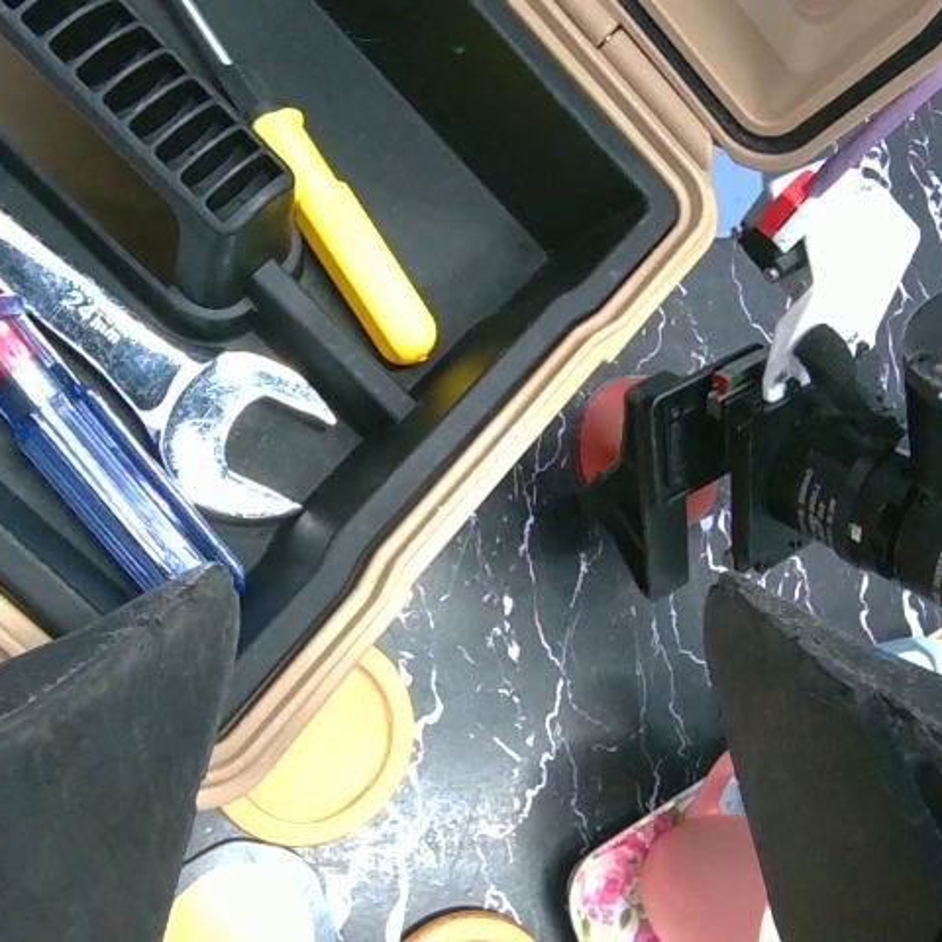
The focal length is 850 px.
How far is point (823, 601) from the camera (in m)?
0.478
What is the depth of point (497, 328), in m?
0.255
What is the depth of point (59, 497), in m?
0.218
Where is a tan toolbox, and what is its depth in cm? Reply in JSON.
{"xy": [748, 77], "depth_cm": 24.6}
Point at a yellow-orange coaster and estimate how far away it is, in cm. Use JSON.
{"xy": [326, 789], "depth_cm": 35.3}
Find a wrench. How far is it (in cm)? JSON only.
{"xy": [187, 393], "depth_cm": 23.1}
